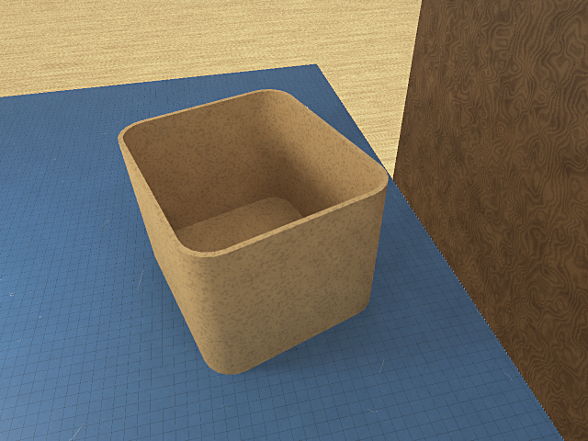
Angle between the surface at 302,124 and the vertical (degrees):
0
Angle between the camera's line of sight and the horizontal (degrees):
42
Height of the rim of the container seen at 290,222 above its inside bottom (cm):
17.3
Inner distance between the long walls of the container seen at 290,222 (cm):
20.3
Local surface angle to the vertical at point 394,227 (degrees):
90
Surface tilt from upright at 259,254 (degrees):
0
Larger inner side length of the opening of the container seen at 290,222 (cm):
23.8
